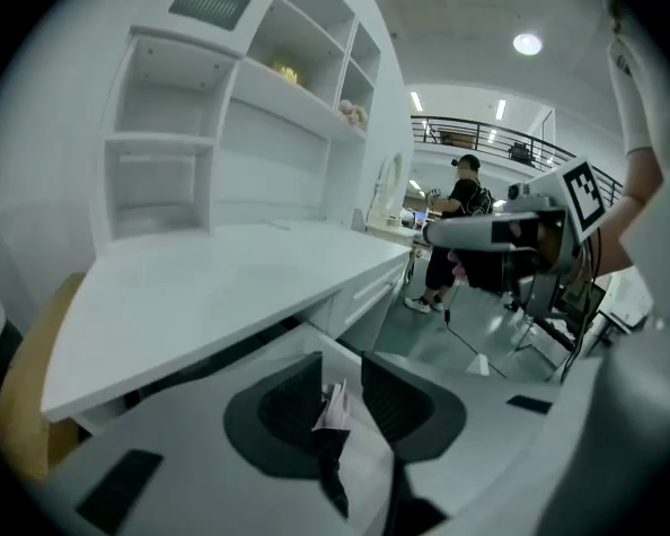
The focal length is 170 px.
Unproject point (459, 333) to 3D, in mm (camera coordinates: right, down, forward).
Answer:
(1133, 598, 1286)

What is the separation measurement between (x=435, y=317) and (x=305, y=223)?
150.1 cm

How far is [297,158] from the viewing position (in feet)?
2.505

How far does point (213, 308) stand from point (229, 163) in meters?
0.635

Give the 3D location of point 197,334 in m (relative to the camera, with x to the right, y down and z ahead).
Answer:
(-0.130, 0.063, 0.131)

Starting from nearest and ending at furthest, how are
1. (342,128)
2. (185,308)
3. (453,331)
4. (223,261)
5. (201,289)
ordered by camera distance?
(185,308) < (201,289) < (223,261) < (342,128) < (453,331)

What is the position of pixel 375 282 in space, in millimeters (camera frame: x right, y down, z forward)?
(107, 39, 446)

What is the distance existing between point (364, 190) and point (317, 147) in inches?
24.81

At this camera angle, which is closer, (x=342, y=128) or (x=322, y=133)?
(x=342, y=128)

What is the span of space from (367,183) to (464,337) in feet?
5.279

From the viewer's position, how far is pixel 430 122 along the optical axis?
9.825 ft

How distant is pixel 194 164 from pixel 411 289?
7.229ft

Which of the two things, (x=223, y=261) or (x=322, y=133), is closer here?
(x=223, y=261)

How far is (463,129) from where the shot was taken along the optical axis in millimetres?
2646

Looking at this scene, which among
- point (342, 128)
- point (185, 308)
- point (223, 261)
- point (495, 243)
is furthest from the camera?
point (342, 128)

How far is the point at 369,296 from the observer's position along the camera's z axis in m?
0.450

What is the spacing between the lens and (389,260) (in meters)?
0.498

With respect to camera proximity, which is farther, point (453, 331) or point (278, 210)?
point (453, 331)

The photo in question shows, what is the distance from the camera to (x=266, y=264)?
0.314 metres

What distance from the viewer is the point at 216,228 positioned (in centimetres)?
50.6

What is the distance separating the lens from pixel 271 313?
0.614 ft

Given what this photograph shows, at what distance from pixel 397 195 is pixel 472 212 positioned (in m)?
0.964

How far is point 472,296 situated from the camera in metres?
2.068
